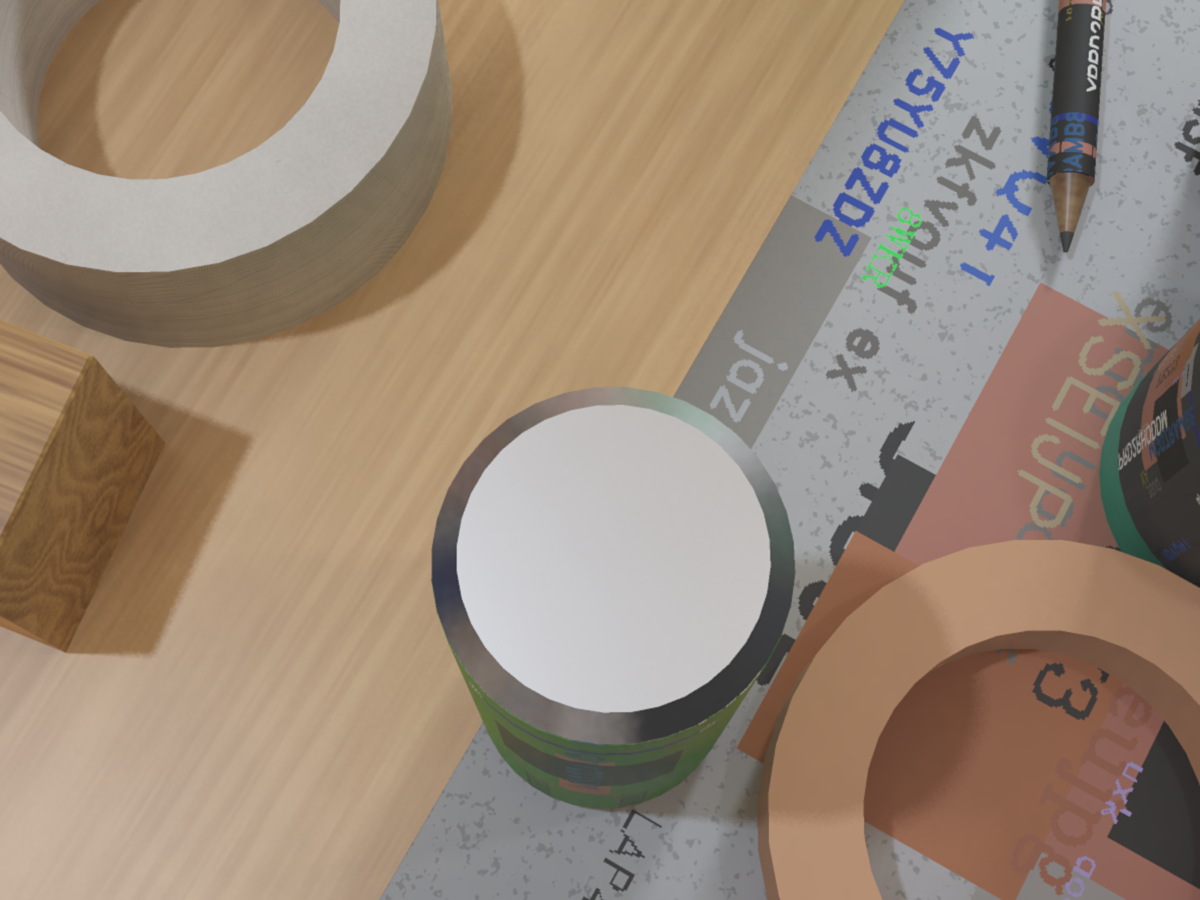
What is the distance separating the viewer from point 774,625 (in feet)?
0.872

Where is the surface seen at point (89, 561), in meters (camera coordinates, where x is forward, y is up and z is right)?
(0.388, -0.023, -0.107)

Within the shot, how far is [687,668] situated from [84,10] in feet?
0.837

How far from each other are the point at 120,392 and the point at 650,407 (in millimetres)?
141

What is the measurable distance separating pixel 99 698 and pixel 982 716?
0.188 metres

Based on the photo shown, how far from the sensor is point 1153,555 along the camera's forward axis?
38.9cm

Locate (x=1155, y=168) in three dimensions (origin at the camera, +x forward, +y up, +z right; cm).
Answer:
(42.7, 6.5, 12.8)

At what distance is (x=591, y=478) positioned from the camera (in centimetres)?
26.8

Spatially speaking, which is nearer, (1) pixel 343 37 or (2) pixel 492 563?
(2) pixel 492 563

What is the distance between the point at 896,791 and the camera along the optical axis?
39.0cm

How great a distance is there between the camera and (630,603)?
26.4cm

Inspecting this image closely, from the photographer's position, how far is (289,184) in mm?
372

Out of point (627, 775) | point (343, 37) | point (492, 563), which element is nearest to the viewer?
point (492, 563)

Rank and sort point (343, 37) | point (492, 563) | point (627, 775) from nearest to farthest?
point (492, 563)
point (627, 775)
point (343, 37)

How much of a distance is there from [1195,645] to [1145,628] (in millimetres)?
10

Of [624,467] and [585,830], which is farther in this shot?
[585,830]

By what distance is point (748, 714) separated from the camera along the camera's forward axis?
1.292 feet

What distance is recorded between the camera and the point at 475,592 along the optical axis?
0.264m

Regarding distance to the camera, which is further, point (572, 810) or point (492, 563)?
point (572, 810)

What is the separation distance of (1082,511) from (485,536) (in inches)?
7.31

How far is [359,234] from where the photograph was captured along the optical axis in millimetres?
393

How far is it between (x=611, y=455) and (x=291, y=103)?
19.4 centimetres

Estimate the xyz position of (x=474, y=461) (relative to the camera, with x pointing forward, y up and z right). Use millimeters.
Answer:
(272, -2, -18)
